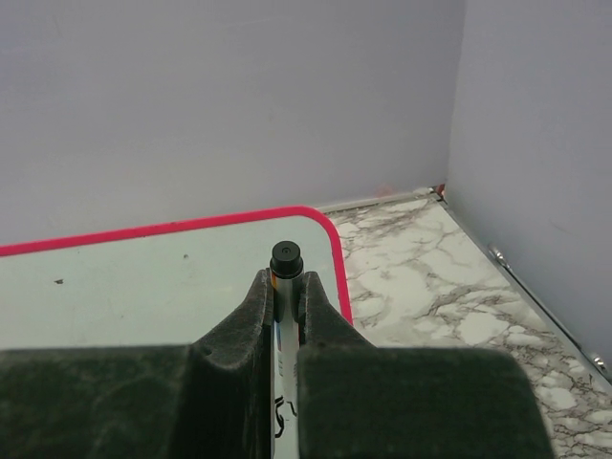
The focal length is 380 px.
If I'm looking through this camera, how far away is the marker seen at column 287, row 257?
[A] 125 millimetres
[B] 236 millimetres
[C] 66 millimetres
A
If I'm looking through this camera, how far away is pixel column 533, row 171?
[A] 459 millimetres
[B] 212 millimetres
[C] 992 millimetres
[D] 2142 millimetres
A
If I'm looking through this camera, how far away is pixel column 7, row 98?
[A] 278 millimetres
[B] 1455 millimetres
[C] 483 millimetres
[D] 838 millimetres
C
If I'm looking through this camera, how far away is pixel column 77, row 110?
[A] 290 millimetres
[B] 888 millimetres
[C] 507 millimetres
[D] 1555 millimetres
C
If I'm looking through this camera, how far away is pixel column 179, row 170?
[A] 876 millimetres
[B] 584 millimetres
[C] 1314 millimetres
B
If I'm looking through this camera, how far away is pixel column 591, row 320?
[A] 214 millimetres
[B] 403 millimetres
B
